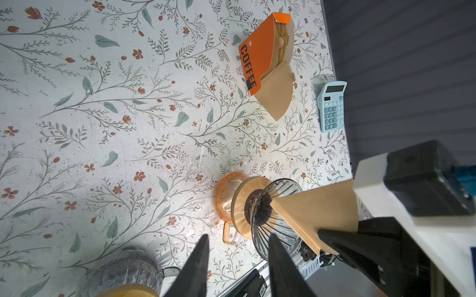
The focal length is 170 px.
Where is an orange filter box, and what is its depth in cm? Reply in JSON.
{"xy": [266, 48], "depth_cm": 33.3}
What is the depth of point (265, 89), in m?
0.400
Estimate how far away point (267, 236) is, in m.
0.244
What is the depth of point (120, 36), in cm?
28.3
